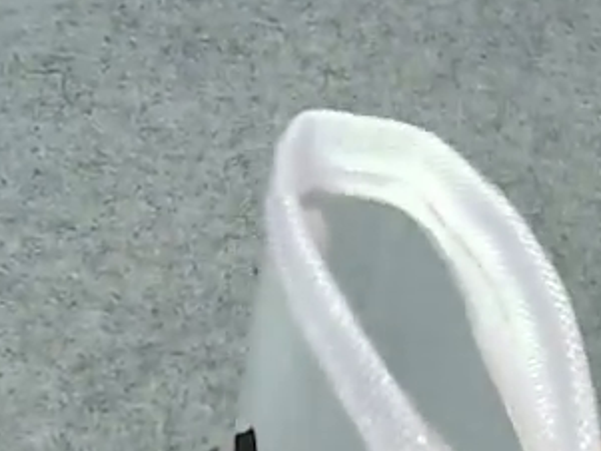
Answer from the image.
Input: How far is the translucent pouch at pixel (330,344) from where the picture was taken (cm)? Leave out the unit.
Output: 12.5
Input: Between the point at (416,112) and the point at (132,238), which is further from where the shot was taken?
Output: point at (416,112)
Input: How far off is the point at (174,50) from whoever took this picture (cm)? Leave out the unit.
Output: 43.4
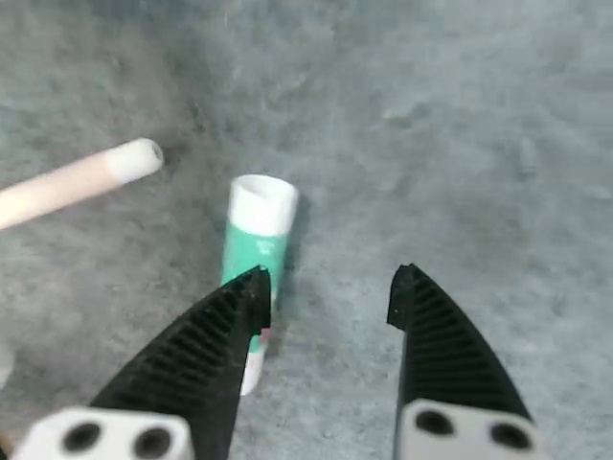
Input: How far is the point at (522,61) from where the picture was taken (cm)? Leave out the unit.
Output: 12.6
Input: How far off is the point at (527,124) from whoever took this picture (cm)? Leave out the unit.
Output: 13.3
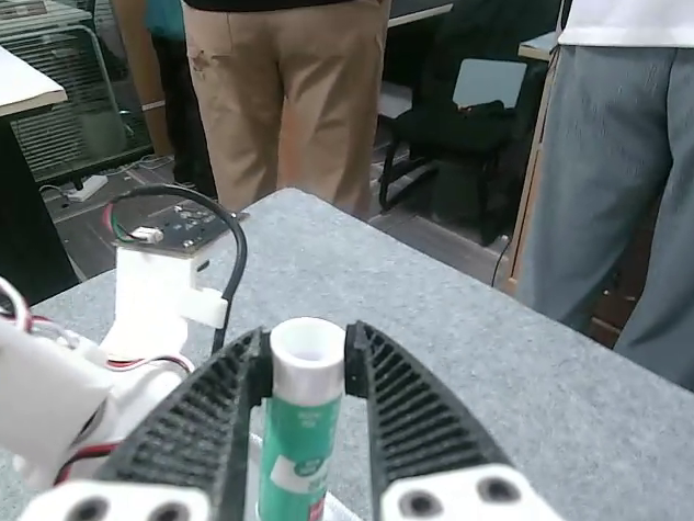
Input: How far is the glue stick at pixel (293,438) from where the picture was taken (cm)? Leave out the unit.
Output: 13.4
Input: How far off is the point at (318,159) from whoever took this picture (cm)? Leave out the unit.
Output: 92.3
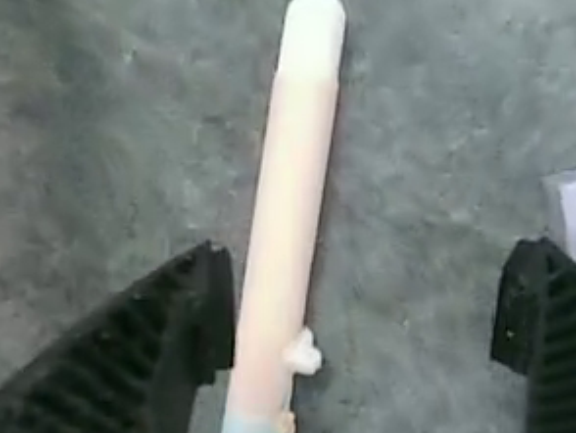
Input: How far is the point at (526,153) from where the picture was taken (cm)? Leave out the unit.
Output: 16.0
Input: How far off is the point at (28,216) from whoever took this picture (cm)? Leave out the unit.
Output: 17.1
